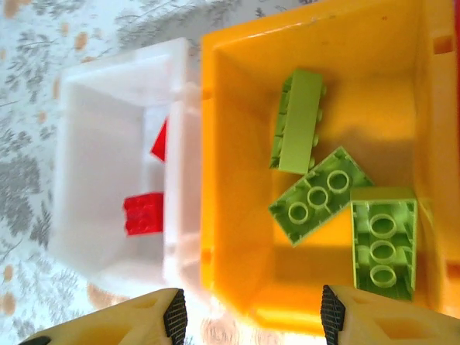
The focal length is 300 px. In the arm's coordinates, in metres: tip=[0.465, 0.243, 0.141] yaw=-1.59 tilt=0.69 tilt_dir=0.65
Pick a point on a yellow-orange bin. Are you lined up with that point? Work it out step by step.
Yellow-orange bin: pixel (208, 154)
Going straight down, the gripper lands at: (336, 250)
Offset right in the picture ≈ -0.050 m
Offset up in the picture ≈ 0.059 m
Picture right, in the arm's axes = (cos(yaw), sin(yaw)) = (cos(-1.59), sin(-1.59)) = (-0.019, -1.000)
Picture up, in the arm's axes = (-sin(yaw), cos(yaw)) = (1.000, -0.019)
Move = offset right × picture right + offset up × picture up = -0.050 × (-0.019, -1.000) + 0.059 × (1.000, -0.019) = (0.060, 0.049) m
Target = tip + move = (0.465, 0.243) + (0.060, 0.049) = (0.525, 0.292) m
Distance to move = √(0.060² + 0.049²) = 0.077 m
Lined up (within 0.02 m)? 0.077 ≥ 0.02, so no
